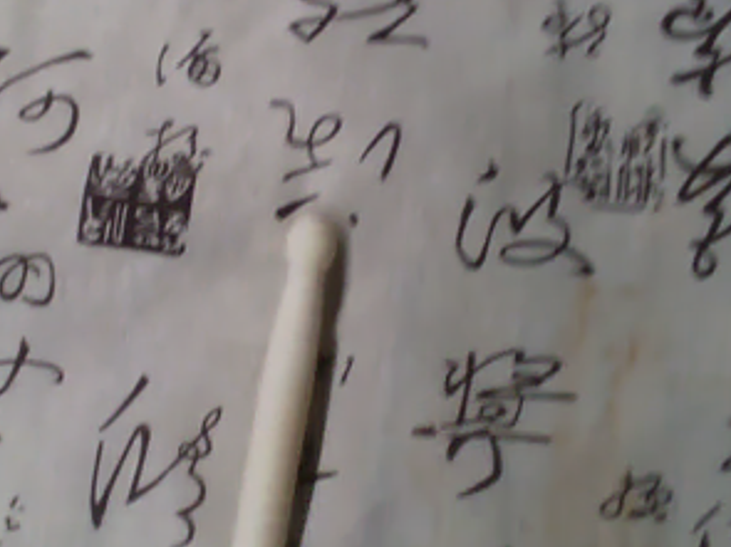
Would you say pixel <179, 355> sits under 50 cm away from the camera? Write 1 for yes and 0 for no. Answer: 1
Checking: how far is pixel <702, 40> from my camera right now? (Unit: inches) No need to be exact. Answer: Close to 13 in.
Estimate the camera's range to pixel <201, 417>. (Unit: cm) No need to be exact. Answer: Pixel <201, 417> sits about 31 cm away.
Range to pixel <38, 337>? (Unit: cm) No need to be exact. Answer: It's roughly 31 cm from the lens.
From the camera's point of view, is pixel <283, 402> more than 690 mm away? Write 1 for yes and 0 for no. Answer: 0
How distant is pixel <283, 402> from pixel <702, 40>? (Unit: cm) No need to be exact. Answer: I'd say 16 cm.
